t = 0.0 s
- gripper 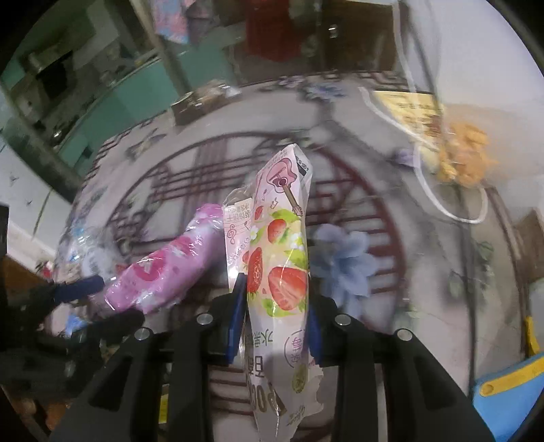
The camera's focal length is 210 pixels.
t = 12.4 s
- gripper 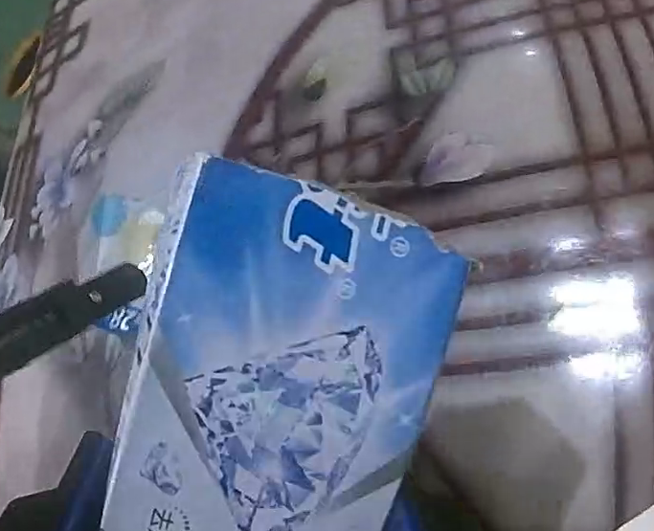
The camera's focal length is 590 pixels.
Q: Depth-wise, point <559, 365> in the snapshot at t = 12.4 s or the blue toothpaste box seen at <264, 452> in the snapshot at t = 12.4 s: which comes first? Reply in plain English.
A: The blue toothpaste box seen at <264, 452> in the snapshot at t = 12.4 s is nearer.
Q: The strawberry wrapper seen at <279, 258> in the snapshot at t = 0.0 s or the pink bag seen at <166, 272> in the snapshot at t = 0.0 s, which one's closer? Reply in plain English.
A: Closer: the strawberry wrapper
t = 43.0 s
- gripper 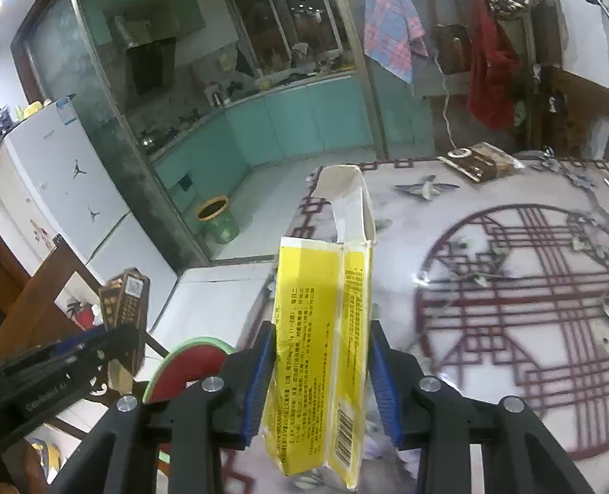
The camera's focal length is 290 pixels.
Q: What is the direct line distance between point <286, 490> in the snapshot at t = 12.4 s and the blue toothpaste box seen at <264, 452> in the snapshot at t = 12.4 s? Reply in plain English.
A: Just about 0.8 centimetres.
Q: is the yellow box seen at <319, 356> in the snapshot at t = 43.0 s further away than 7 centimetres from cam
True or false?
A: true
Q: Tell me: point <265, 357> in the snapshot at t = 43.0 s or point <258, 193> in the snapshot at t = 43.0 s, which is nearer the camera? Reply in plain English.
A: Point <265, 357> in the snapshot at t = 43.0 s, by the look of it.
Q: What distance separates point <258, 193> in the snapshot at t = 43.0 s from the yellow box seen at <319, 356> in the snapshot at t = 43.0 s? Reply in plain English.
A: Best guess: 244.5 centimetres.
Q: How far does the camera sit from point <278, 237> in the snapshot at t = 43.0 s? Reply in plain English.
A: Somewhere near 187.9 centimetres.
